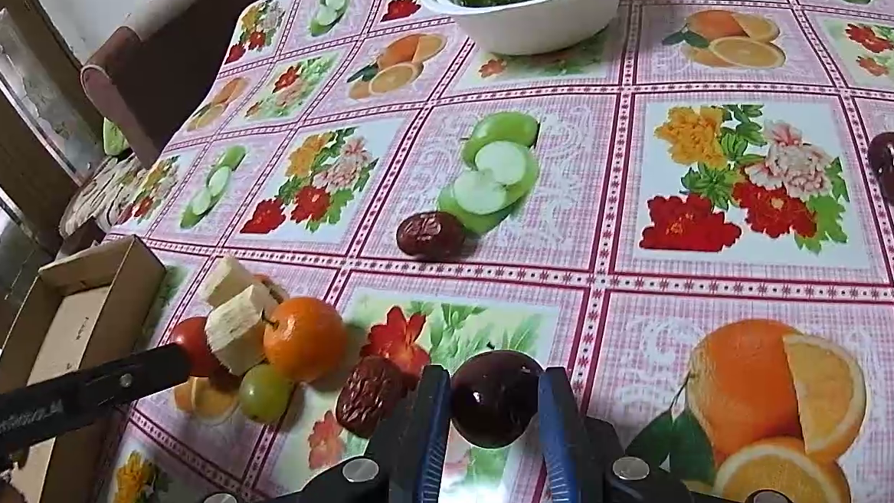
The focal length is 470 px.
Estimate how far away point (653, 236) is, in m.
0.182
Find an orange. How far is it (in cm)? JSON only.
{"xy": [306, 331], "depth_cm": 17.4}
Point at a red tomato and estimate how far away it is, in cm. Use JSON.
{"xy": [191, 331], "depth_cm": 19.1}
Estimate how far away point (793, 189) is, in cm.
17.2
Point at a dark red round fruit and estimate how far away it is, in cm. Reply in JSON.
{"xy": [497, 383], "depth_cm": 11.9}
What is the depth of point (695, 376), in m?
0.143
